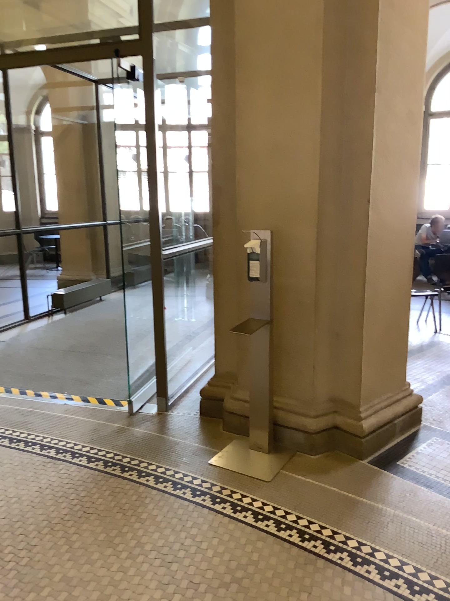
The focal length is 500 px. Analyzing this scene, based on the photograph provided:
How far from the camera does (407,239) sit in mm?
3189

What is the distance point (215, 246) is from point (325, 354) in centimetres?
109

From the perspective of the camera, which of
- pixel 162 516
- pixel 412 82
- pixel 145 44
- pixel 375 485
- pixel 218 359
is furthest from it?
pixel 218 359

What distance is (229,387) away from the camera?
135 inches

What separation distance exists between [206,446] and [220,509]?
65 centimetres

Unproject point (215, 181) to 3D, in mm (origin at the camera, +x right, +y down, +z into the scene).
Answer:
(-70, -801, 3391)

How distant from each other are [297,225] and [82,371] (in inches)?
99.0

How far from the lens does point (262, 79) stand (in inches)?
112

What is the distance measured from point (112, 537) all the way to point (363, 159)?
2.30 meters

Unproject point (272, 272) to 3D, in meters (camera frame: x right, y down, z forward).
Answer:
(0.27, -0.15, 2.89)

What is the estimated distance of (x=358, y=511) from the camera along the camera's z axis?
2.45m

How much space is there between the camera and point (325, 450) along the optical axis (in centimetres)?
300

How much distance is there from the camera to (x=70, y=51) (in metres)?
3.30

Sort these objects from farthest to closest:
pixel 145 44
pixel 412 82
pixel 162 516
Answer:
pixel 145 44, pixel 412 82, pixel 162 516

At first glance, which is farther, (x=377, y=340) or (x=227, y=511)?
(x=377, y=340)

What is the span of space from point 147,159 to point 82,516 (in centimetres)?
220

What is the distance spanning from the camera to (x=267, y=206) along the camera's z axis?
2973 mm

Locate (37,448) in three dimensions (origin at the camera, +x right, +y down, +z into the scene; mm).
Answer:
(-1171, 928, 3098)

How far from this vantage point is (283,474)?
2.78 meters

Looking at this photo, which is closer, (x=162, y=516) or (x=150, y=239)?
(x=162, y=516)

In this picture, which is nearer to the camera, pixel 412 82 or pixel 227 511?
pixel 227 511

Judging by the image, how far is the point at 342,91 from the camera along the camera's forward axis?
2.76m

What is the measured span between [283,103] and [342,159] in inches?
18.0
